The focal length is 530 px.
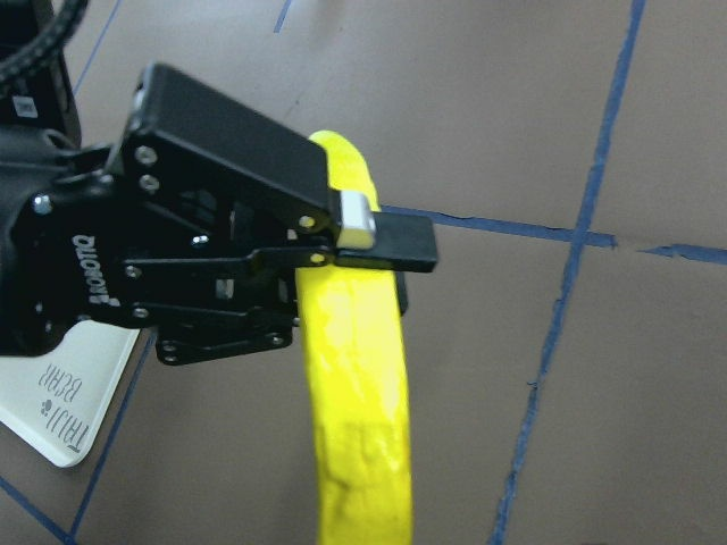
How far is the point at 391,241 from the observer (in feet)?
0.627

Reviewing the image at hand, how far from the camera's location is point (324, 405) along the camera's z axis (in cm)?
18.2

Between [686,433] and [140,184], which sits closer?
[140,184]

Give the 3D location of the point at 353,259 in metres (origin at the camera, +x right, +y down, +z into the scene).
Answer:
(-0.004, -0.004, 0.186)

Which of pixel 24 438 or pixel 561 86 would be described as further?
pixel 24 438

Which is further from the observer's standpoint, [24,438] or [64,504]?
[24,438]

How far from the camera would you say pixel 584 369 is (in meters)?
0.350

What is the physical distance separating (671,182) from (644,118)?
56 mm

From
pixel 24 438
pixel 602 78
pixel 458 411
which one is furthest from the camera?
pixel 24 438

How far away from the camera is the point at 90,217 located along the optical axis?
0.541ft

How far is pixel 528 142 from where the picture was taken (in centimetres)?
42.2

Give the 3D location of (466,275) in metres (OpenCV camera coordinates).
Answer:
(0.079, 0.004, 0.412)

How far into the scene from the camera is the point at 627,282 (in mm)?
354

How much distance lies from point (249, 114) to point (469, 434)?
28.7cm

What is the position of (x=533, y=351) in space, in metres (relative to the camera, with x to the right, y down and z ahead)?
(0.118, 0.057, 0.370)

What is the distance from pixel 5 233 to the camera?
6.40 inches

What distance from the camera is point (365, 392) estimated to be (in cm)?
18.2

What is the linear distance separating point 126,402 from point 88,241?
0.437 m

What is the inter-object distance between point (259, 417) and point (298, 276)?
0.307 meters

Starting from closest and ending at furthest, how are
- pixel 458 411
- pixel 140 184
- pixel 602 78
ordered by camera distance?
1. pixel 140 184
2. pixel 458 411
3. pixel 602 78

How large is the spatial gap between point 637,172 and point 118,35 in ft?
2.592

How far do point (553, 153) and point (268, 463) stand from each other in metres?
0.343

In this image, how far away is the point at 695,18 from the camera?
388mm
